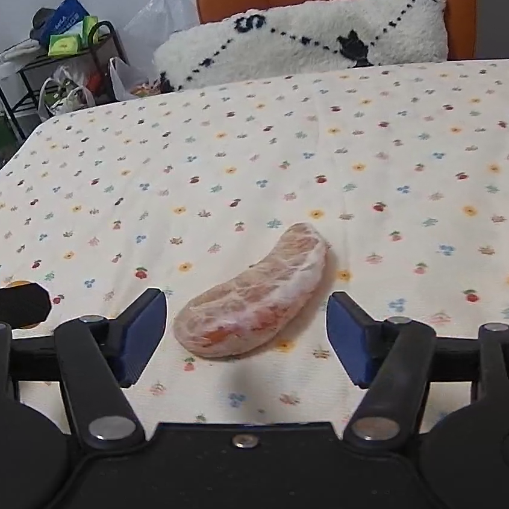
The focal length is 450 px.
the peeled pale fruit segment at (x=234, y=317) actual length: 8.0 cm
sensor-to-peeled pale fruit segment at (x=234, y=317) distance: 18.9 cm
